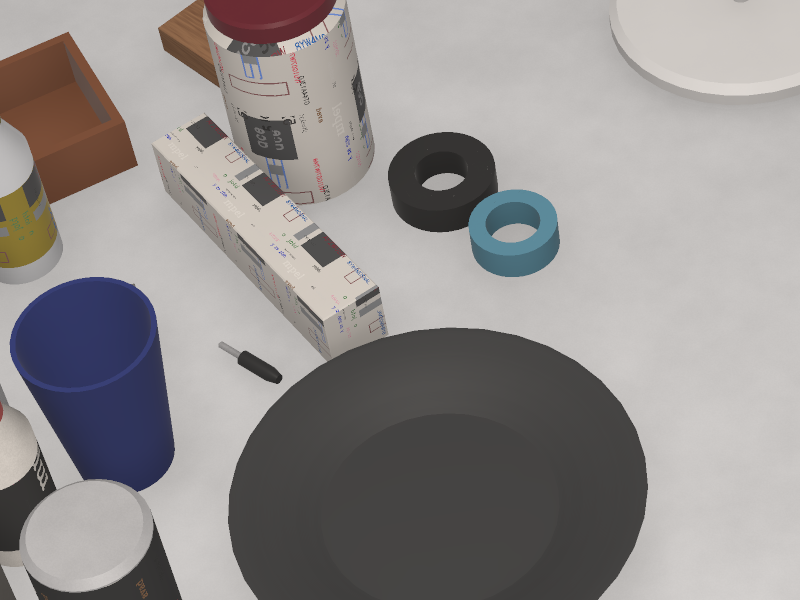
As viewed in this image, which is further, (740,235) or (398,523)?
(740,235)

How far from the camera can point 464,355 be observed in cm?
133.9

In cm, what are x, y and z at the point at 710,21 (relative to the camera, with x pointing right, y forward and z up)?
(19.2, 148.5, 17.2)

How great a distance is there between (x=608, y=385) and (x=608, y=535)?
113 millimetres

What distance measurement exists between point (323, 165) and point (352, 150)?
0.021m

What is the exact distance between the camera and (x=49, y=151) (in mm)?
1455

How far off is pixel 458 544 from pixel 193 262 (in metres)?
0.270

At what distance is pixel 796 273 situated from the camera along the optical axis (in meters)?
1.368

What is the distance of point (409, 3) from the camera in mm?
1557

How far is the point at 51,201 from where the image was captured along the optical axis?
1479mm

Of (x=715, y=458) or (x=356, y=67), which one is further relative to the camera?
(x=356, y=67)

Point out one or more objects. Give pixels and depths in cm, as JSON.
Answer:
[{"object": "plate", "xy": [440, 476], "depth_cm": 130.2}]

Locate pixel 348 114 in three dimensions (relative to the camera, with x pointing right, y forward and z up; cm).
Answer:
(-3.0, 141.0, 10.9)

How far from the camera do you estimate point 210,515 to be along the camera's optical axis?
1310 millimetres

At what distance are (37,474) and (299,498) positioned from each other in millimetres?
141

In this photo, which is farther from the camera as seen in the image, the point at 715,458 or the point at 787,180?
the point at 787,180

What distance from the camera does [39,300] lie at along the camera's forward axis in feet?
4.211

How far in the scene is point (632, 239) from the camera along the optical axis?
140.1 centimetres
